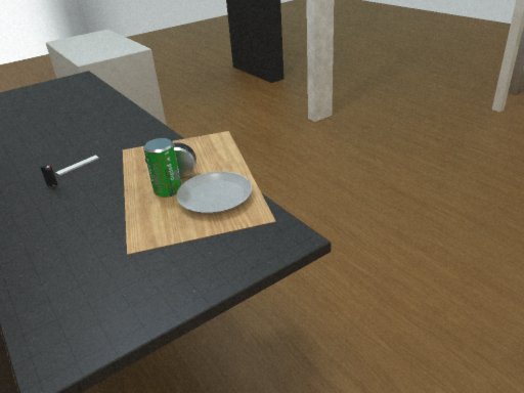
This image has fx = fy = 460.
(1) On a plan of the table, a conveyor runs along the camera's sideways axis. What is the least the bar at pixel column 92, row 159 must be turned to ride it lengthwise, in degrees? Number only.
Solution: 46
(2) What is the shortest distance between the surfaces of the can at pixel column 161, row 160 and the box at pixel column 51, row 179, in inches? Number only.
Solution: 10.2
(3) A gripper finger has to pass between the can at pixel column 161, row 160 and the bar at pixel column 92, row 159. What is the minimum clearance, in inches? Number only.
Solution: 10.1
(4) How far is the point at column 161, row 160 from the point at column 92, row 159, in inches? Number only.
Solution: 13.2
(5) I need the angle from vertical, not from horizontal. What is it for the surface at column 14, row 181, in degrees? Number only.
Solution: 90
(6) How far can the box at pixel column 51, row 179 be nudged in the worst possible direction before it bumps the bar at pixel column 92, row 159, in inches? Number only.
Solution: 1.6
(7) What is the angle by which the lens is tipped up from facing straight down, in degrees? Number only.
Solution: 57
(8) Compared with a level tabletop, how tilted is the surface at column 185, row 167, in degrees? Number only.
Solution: 90
